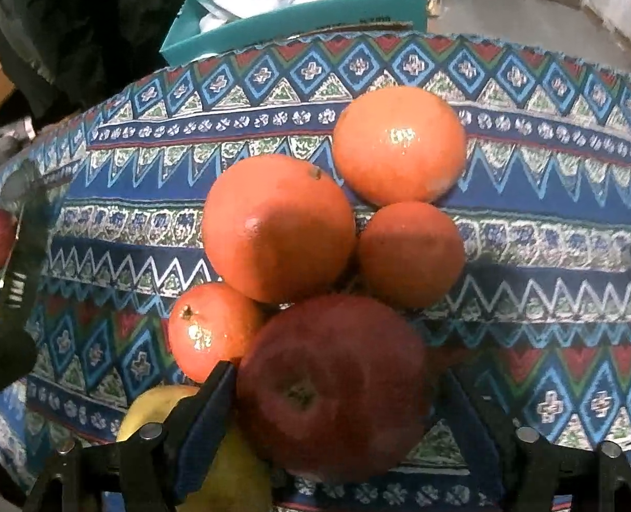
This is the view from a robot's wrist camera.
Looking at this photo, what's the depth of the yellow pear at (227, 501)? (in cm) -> That's 8.2 centimeters.
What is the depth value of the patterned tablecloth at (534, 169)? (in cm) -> Its depth is about 15.6 centimeters.
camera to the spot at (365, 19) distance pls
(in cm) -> 32.1 centimeters from the camera.
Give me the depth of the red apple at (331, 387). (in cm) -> Its depth is about 8.0 centimeters.
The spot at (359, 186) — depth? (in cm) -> Maybe 14.3 centimeters.
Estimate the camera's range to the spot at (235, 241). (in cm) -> That's 11.8 centimeters.
